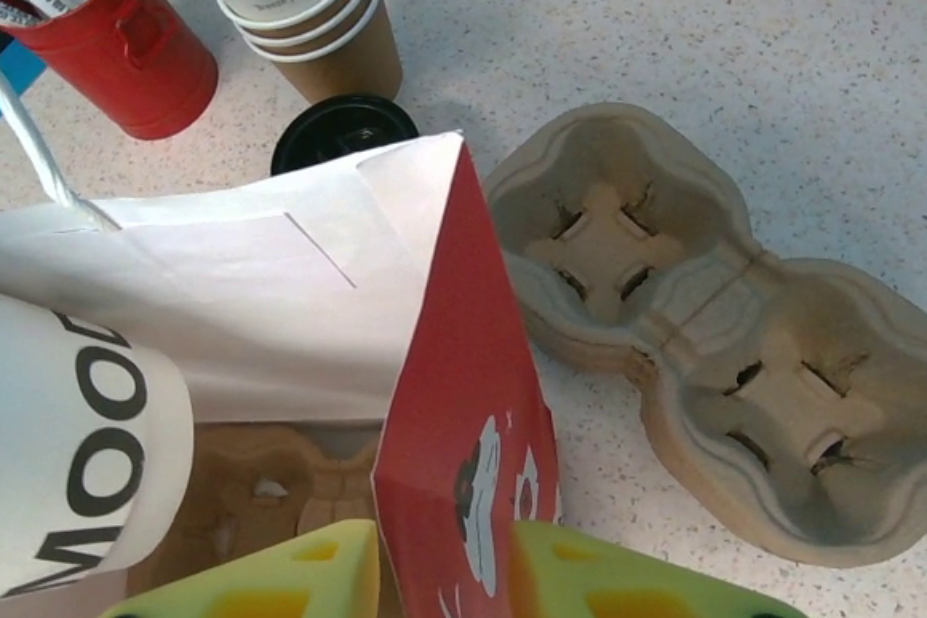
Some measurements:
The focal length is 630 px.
In the image, should the bag at 336,291 move up or down to reach the lid at 339,126?
=> Up
is the robot hand on the right or left of the bag at 336,291 in this shot?
=> Right
Which way — right or left — should the gripper move to line up with the lid at 339,126?
=> Left
In comparison to the lid at 339,126, how is the bag at 336,291 placed relative to the camera: closer or farther?
=> Closer
